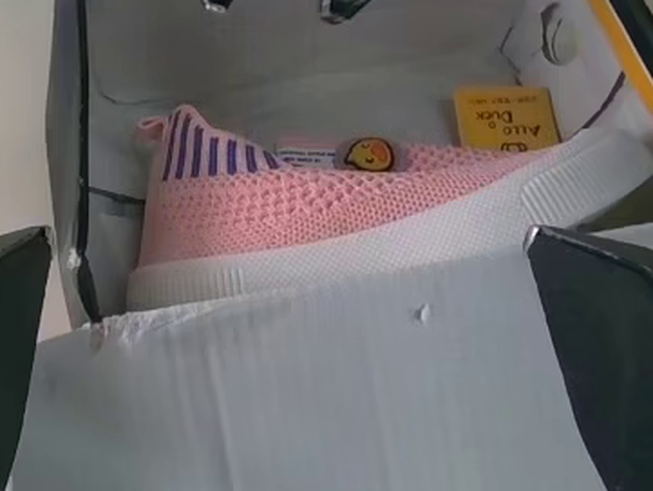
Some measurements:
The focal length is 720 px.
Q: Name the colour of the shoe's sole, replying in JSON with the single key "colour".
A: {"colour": "white"}
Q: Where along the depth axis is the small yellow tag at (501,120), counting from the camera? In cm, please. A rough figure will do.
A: 25
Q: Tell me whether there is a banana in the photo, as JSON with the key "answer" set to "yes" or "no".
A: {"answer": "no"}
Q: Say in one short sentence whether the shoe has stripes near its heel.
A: Yes, there are stripes near the shoe's heel.
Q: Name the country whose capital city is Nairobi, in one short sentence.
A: Nairobi is the capital of Kenya.
